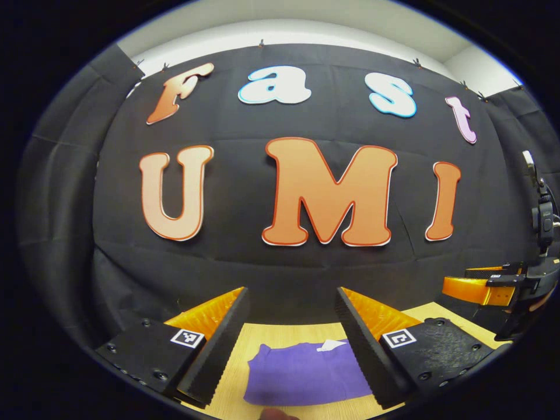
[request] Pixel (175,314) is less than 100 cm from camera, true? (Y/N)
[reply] Y
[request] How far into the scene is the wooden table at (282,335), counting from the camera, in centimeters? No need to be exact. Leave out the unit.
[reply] 54
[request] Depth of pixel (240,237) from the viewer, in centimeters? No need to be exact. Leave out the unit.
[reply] 50
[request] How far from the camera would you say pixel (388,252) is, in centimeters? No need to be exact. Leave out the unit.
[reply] 49
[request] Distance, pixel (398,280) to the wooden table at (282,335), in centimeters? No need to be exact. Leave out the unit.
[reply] 47
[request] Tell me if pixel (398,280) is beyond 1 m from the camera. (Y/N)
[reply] N
